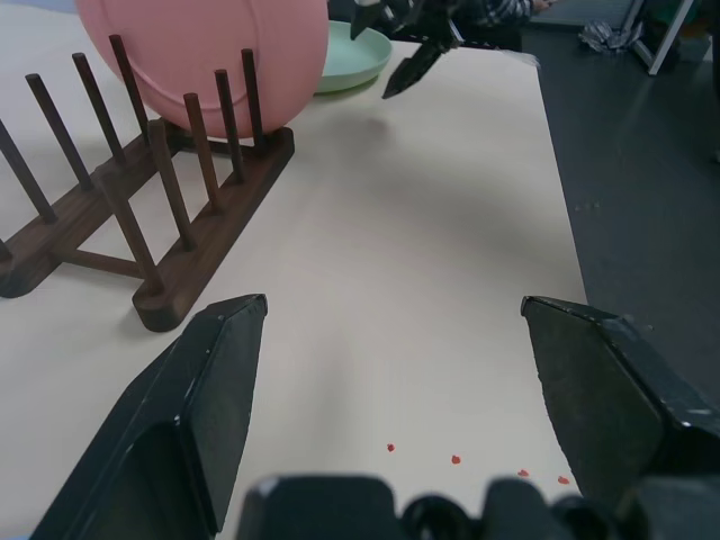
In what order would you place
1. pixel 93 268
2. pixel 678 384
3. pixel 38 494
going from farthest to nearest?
pixel 93 268 → pixel 38 494 → pixel 678 384

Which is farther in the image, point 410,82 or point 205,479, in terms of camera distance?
point 410,82

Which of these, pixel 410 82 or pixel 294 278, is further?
pixel 410 82

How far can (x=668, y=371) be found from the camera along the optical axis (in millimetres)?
66

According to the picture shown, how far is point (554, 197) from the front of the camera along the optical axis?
327mm

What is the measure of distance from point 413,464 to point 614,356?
0.136 meters

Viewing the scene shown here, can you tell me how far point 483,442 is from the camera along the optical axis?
0.634ft

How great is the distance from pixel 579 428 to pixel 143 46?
0.326 metres

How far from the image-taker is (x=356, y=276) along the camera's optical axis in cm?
26.3

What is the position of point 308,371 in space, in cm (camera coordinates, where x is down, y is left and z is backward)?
(4.9, 2.5, -21.6)

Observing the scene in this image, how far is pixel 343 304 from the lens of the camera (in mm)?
247

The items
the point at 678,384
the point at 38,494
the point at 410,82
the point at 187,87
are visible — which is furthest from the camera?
the point at 410,82

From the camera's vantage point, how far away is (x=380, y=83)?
458mm

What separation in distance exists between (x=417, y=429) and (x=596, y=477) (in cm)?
13.0

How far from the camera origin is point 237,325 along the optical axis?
82 mm

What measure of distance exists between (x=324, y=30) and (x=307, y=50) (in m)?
0.018

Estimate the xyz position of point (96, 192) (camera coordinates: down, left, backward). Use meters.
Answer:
(-0.051, 0.171, -0.284)

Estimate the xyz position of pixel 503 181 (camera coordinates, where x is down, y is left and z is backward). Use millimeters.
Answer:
(-69, -109, -338)

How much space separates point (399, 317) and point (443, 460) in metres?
0.079

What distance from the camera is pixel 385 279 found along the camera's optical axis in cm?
26.1

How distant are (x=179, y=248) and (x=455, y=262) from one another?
0.162 metres

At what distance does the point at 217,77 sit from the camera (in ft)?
0.817

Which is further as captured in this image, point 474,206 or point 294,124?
point 294,124
